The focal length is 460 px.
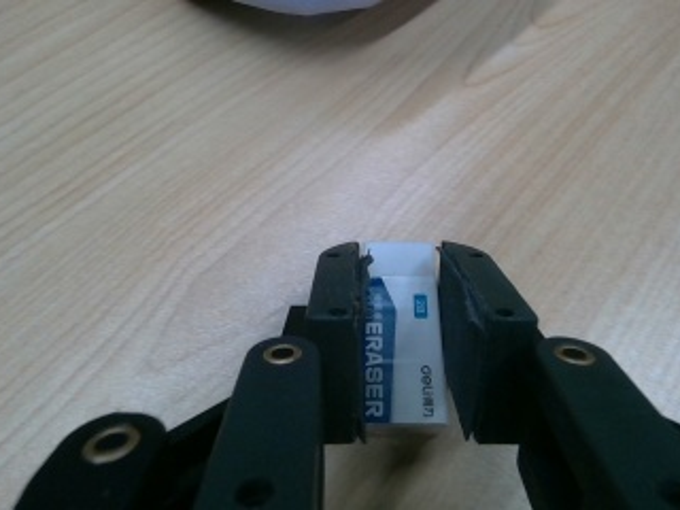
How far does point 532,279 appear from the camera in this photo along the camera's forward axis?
0.392 feet

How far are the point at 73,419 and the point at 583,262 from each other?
0.131 m

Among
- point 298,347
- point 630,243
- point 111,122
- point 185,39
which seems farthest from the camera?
point 185,39

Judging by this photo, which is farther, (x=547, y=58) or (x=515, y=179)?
(x=547, y=58)

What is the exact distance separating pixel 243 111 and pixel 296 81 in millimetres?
22

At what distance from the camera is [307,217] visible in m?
0.130

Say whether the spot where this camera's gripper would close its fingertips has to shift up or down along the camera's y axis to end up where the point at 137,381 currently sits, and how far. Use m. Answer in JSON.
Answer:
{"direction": "down", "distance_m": 0.023}

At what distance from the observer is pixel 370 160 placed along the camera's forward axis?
0.140 m

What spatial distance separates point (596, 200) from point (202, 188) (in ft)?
0.377

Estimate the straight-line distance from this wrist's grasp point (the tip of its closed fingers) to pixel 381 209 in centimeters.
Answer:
2.7

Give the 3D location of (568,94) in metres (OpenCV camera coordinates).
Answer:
(0.078, -0.055, 0.154)

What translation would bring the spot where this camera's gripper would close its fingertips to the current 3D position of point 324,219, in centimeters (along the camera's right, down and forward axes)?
(-1.8, -1.6, 1.7)

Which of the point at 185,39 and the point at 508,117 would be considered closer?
the point at 508,117

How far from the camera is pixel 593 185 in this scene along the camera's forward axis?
13.5cm

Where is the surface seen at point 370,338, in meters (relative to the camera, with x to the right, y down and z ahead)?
(0.006, 0.017, 0.092)

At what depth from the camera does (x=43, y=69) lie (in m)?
0.162

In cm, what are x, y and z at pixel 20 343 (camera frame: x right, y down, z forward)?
(-7.7, 2.1, 11.2)

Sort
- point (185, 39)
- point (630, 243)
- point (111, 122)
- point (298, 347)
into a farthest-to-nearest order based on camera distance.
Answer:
point (185, 39) > point (111, 122) > point (630, 243) > point (298, 347)

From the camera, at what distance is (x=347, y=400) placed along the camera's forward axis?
0.075m

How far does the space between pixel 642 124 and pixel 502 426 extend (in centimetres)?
12.5

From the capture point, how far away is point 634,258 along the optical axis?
0.401 feet

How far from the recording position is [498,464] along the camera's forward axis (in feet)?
0.318

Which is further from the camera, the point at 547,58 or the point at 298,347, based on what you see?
the point at 547,58

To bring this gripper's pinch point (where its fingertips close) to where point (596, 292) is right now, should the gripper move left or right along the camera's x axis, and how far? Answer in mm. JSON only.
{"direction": "right", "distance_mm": 53}

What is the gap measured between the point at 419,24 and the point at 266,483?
0.562ft

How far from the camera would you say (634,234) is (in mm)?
126

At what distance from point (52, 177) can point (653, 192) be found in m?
0.179
